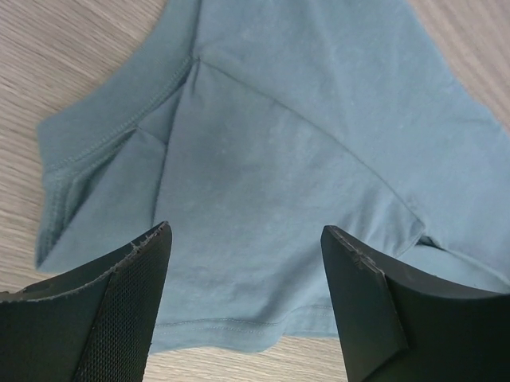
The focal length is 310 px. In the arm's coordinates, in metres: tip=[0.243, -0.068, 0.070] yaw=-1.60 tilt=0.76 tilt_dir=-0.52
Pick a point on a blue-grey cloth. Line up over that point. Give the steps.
Blue-grey cloth: at (263, 122)
Going straight down, the gripper lands at: (212, 202)
Gap right in the image ≈ 0.036 m
Gap up in the image ≈ 0.050 m
Image right, in the arm's axes = (cos(yaw), sin(yaw)) = (cos(-1.60), sin(-1.60)) = (-0.029, -1.000)
Image up, in the arm's axes = (-sin(yaw), cos(yaw)) = (1.000, -0.029)
Move = gap right * image right + gap up * image up = 0.036 * (-0.029, -1.000) + 0.050 * (1.000, -0.029) = (0.049, -0.037) m
New position = tip + move = (0.243, -0.068) + (0.049, -0.037) = (0.292, -0.105) m
Length of the move = sqrt(0.049^2 + (-0.037)^2) = 0.061 m
Lined up already (within 0.02 m)? 0.061 >= 0.02, so no
